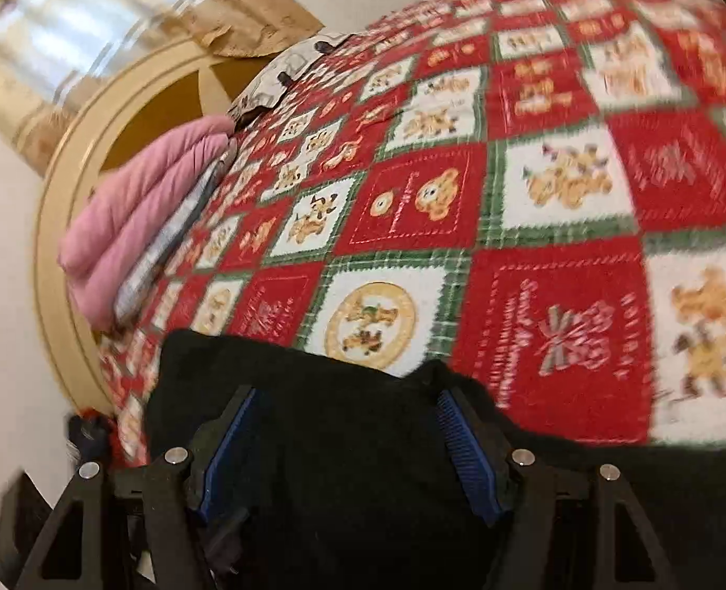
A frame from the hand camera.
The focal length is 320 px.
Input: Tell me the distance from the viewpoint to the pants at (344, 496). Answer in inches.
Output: Approximately 4.2 inches
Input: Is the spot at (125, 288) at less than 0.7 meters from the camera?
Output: Yes
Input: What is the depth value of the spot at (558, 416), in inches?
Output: Approximately 3.6 inches
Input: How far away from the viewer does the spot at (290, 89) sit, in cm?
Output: Approximately 84.4 centimeters
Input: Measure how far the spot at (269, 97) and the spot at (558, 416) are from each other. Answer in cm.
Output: Approximately 99.7 centimeters
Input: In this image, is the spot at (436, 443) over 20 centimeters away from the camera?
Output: No
